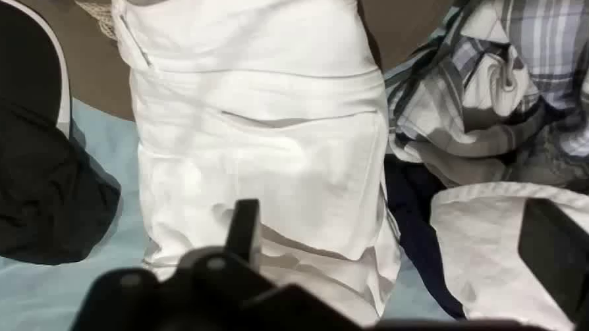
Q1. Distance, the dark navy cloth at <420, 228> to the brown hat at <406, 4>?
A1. About 7.7in.

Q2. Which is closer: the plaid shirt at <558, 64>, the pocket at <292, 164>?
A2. The plaid shirt.

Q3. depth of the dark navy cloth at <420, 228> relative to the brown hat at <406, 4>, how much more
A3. About 3.3in.

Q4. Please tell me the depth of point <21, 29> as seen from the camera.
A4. About 14.9in.

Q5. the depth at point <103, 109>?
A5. About 17.2in.

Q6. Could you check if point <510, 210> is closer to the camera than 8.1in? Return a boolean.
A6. False

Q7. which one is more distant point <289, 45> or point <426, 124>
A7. Point <426, 124>.

